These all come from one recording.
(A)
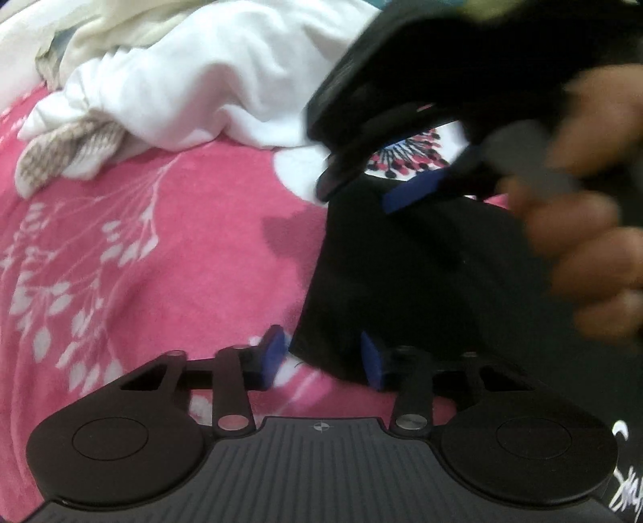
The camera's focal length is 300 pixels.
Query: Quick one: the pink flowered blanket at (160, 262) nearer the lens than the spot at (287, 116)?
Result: Yes.
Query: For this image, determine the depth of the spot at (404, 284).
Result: Roughly 18.2 cm.
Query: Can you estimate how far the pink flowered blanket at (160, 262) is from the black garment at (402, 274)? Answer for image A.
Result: Roughly 15.9 cm.
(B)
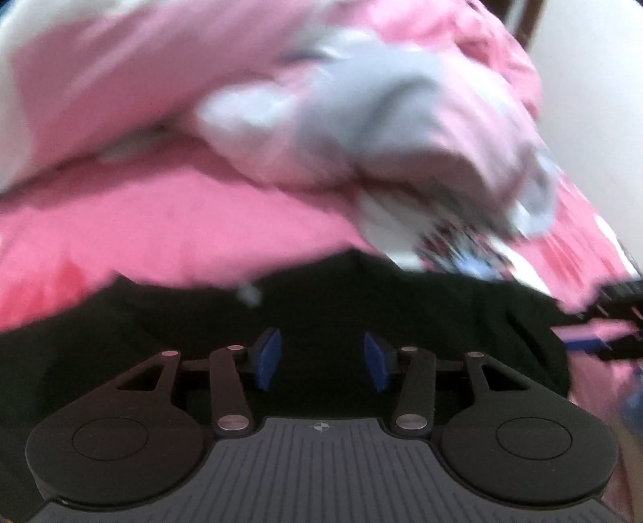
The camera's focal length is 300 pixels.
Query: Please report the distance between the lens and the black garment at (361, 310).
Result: Roughly 21.8 cm.
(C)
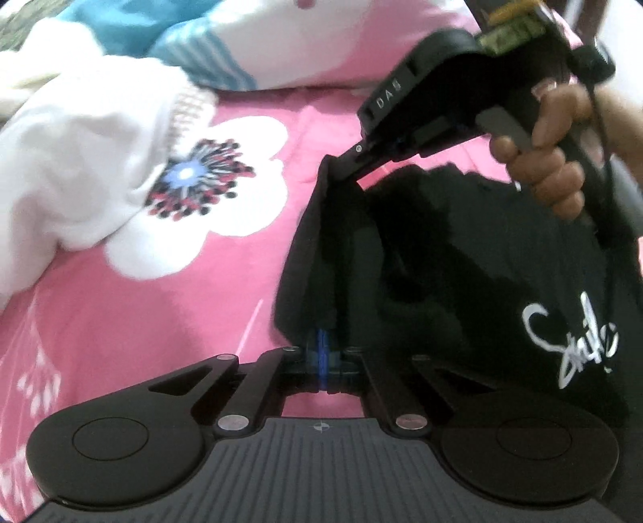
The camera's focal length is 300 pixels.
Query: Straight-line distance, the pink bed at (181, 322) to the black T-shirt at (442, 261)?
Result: Roughly 21.9 cm.
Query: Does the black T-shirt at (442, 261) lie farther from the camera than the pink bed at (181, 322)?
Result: Yes.
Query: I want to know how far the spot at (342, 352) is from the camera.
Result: Roughly 11.7 cm.
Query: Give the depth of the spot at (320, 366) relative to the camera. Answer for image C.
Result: Roughly 11.2 cm.
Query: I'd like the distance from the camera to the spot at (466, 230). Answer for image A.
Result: Roughly 21.6 cm.
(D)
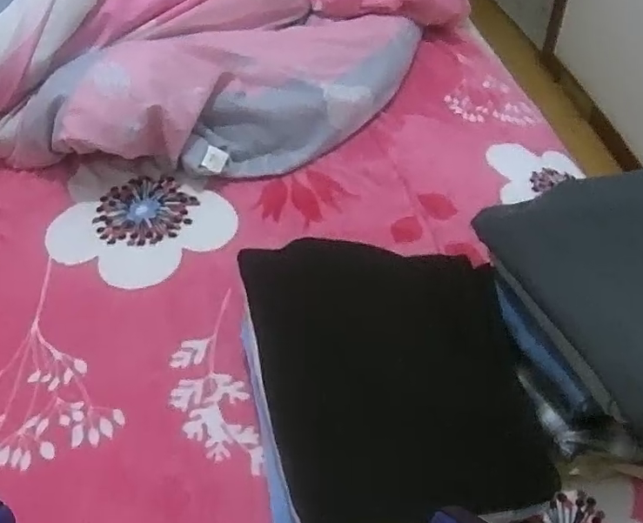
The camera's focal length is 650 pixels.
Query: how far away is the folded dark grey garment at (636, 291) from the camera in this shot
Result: Roughly 54.9 cm.
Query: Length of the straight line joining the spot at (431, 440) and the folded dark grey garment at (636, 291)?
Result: Roughly 24.0 cm.
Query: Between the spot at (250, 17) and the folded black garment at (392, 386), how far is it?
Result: Roughly 69.4 cm.
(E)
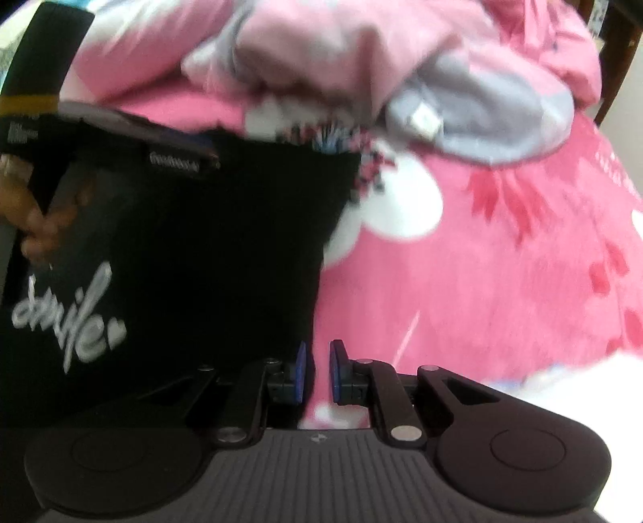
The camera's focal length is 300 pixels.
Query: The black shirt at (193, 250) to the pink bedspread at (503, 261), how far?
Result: Roughly 26.5 cm.
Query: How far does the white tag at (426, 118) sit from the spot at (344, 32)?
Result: Roughly 13.0 cm.
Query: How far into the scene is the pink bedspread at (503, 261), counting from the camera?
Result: Roughly 23.4 cm.
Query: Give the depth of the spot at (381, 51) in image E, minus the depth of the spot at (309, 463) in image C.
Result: 17.2 cm.
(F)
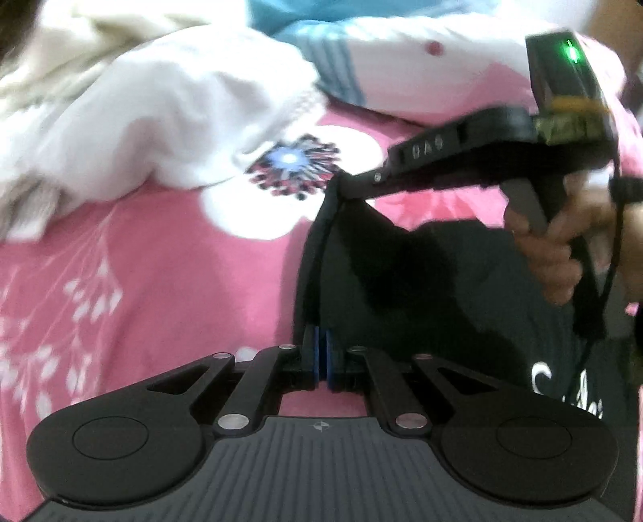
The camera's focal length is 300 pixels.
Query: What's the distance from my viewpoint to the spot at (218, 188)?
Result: Roughly 28.5 cm.
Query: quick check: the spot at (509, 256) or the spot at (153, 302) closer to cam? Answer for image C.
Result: The spot at (153, 302).
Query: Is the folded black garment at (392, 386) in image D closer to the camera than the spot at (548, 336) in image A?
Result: No.
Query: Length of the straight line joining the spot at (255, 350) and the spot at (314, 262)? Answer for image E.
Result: Roughly 7.7 cm.
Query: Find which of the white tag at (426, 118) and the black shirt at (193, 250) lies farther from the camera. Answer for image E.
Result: The white tag.
